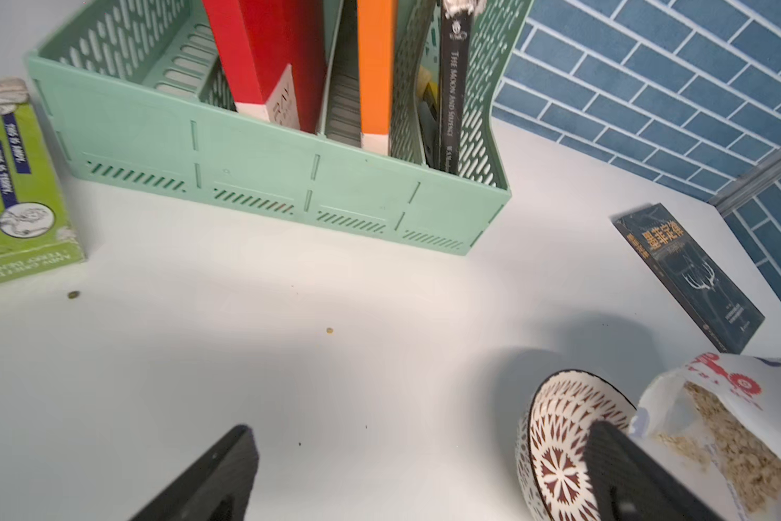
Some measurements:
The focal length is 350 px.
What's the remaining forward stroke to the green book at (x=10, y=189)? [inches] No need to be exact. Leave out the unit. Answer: 5
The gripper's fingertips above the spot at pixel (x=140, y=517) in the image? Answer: yes
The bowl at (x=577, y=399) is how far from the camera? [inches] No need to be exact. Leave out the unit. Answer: 11
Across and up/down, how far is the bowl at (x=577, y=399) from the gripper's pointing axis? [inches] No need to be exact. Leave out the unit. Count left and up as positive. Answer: (-5, -6)
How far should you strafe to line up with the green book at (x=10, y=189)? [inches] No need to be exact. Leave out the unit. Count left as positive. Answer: +10
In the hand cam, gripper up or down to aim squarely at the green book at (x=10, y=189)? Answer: up
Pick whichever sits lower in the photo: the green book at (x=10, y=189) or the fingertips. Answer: the fingertips
